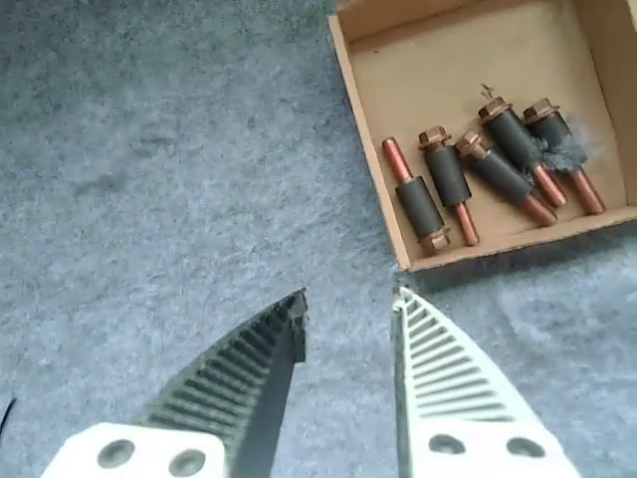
[request] How far back from the lens is the spot at (369, 450)? Use mm. Answer in a sentence.
[reply] From the lens, the spot at (369, 450) is about 276 mm away.
[request] How far back from the lens is the box seen at (453, 45)? Use mm. Answer in a sentence.
[reply] From the lens, the box seen at (453, 45) is about 279 mm away.
[request] How far back from the lens is the spot at (24, 402)? Use mm. Answer in a sentence.
[reply] From the lens, the spot at (24, 402) is about 304 mm away.
[request] How far back from the lens is the spot at (625, 31)? Use mm. Answer in a sentence.
[reply] From the lens, the spot at (625, 31) is about 238 mm away.
